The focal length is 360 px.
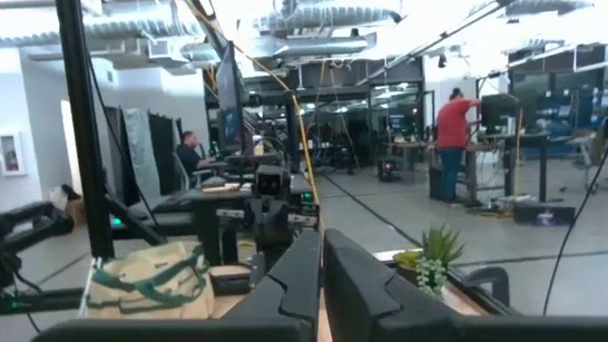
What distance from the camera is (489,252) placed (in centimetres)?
336.2

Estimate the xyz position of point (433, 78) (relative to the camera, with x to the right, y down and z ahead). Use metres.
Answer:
(2.220, -1.584, 6.352)

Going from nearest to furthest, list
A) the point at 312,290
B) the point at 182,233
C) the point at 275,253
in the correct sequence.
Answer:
the point at 312,290 < the point at 275,253 < the point at 182,233

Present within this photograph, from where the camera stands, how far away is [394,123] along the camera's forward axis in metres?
6.61

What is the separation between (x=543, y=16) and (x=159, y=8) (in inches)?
228.86

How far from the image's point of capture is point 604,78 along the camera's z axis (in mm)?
5955

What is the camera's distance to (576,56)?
5.95 meters

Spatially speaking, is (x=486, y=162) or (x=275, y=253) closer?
(x=275, y=253)

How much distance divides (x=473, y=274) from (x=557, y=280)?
2.60m

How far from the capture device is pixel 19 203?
16.906 feet

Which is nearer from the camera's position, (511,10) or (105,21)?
(105,21)

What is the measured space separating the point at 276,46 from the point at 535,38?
4142mm

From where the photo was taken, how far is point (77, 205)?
527.6 centimetres

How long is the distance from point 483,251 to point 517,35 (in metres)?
4.29

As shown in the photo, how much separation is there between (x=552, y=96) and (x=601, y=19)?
1261 millimetres

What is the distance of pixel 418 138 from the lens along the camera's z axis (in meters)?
6.58

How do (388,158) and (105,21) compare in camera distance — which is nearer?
(105,21)

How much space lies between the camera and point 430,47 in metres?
6.00

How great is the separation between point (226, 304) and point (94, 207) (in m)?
0.34

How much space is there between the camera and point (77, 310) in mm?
732

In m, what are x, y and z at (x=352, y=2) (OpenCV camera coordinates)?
(0.629, -2.206, 4.834)

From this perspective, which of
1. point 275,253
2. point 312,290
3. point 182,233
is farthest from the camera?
point 182,233

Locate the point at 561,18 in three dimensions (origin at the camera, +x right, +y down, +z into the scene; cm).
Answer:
(404.6, -239.4, 590.4)
